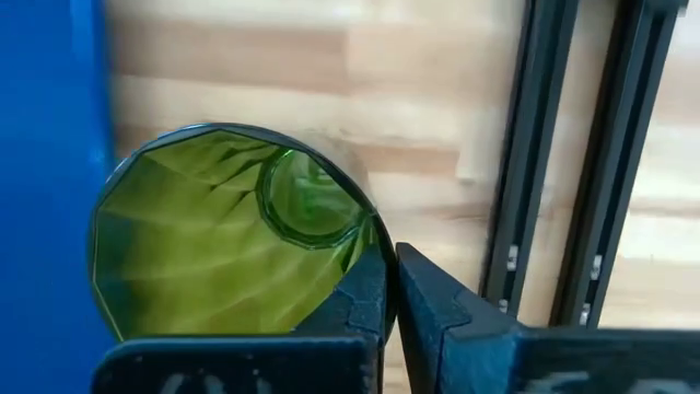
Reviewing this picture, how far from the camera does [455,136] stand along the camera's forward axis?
0.732 feet

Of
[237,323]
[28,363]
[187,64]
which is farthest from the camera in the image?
[28,363]

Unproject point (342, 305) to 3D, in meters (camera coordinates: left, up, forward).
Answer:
(0.003, -0.020, 0.067)

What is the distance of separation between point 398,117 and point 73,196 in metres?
0.21

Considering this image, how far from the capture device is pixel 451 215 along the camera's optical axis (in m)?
0.23

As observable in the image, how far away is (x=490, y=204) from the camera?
0.23m

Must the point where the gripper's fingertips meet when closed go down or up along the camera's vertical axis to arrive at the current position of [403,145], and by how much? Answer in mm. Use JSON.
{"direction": "up", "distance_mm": 52}

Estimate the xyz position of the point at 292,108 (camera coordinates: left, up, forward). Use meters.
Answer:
(0.039, 0.054, 0.215)

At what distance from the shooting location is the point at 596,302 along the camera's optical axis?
228mm

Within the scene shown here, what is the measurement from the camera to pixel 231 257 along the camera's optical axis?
143 millimetres

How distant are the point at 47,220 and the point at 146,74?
0.11 meters

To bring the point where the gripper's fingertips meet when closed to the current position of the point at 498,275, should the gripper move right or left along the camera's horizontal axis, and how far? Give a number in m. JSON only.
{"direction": "right", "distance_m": 0.080}

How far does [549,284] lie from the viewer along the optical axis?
246 millimetres

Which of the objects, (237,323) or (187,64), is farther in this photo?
(187,64)

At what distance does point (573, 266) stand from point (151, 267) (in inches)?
9.41

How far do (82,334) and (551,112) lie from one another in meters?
0.33

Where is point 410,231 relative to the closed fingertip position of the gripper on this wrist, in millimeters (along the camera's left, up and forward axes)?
(-25, -3, 126)

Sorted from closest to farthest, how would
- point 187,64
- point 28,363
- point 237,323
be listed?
point 237,323 → point 187,64 → point 28,363

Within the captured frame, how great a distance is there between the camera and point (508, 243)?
22.2 cm

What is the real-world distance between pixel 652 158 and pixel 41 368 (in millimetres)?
433

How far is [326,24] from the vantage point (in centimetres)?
20.5

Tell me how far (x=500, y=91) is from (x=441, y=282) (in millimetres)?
178

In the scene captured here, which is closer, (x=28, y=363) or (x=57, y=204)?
(x=57, y=204)

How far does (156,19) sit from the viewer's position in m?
0.20

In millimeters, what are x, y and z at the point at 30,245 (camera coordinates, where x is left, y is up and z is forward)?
(208, -30, 224)

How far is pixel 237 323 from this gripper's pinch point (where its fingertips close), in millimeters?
66

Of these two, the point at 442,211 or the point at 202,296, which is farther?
the point at 442,211
